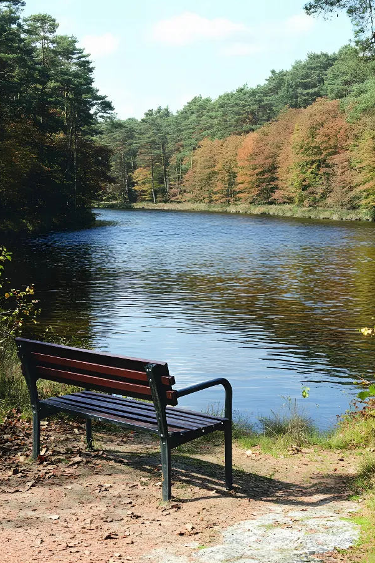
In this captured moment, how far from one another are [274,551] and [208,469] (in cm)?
185

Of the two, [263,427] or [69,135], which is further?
[69,135]

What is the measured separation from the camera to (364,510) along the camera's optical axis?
4281mm

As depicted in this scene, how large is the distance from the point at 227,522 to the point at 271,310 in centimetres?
1261

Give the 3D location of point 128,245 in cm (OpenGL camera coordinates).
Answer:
(-331, 198, -3589)

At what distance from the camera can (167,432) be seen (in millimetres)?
4521

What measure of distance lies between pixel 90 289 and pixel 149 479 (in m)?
15.2

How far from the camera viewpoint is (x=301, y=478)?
208 inches

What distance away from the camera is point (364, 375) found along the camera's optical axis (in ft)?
33.5

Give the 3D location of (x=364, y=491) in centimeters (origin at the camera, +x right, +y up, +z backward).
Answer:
(127, -151, -465)

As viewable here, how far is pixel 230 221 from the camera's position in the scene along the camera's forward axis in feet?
201

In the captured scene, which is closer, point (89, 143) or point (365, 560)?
point (365, 560)

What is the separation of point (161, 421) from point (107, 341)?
8277 millimetres

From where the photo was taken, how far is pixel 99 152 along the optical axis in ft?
193

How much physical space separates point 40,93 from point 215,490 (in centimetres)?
4629

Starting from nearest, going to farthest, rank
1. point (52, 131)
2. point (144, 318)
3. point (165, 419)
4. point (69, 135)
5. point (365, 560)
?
point (365, 560), point (165, 419), point (144, 318), point (52, 131), point (69, 135)

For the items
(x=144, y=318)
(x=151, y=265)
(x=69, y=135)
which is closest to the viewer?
(x=144, y=318)

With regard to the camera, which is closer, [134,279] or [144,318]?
[144,318]

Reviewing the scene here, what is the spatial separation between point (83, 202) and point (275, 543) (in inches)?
2208

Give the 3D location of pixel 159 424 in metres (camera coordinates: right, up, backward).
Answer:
(-0.20, -1.00, -4.50)

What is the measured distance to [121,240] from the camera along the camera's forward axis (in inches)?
1530

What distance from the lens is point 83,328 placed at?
14.0 m

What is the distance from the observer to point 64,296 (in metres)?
18.3
